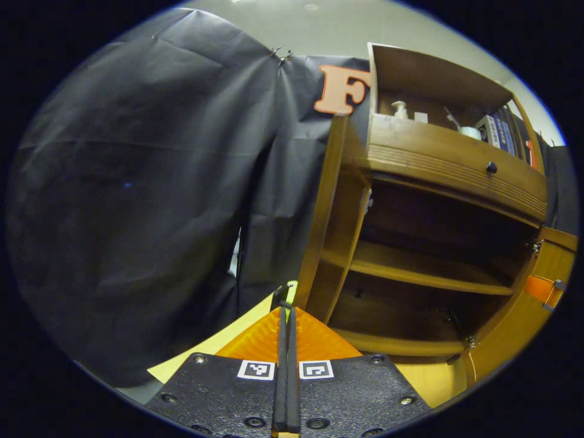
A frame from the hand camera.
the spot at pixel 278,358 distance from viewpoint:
7 centimeters
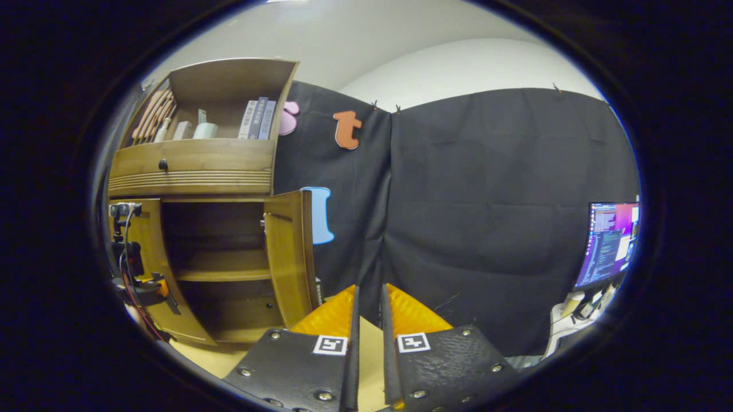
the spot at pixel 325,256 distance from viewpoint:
84 centimeters
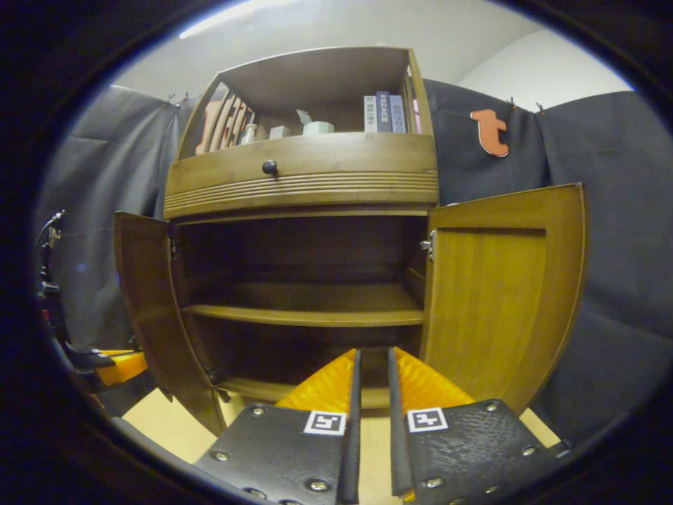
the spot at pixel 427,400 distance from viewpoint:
7 centimeters
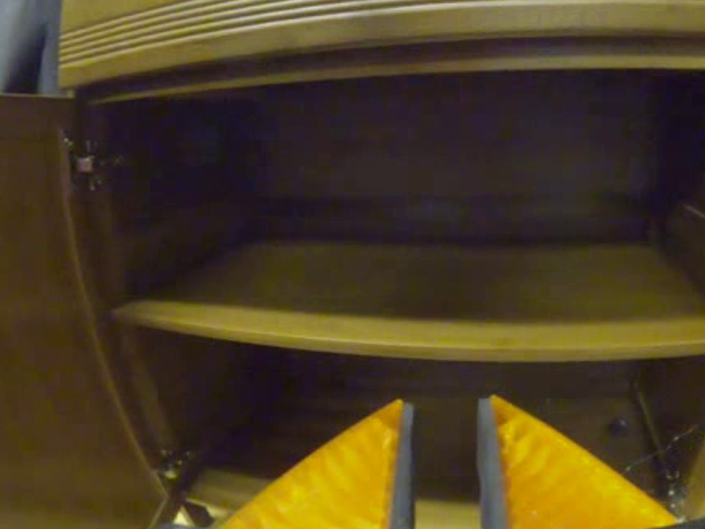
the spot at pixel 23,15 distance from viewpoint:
66 centimeters
